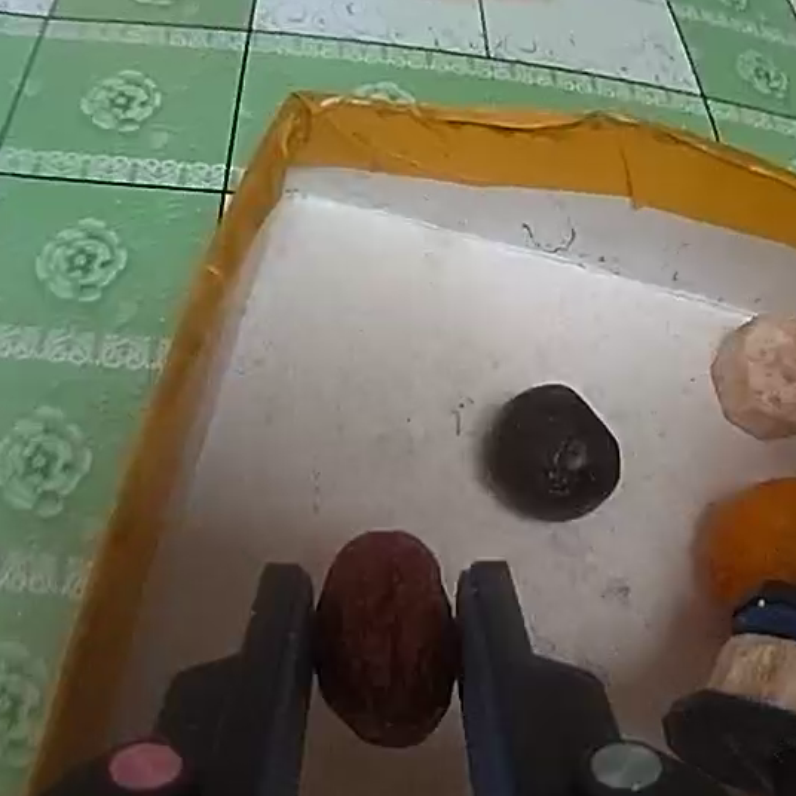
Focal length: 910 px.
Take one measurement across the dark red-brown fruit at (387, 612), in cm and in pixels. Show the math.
Actual size ≈ 3.0 cm
Endpoints: (387, 530), (387, 749)
Apparent size = 749 - 530 = 219 px
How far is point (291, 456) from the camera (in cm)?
17.5
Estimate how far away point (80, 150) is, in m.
0.210
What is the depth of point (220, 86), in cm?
22.8
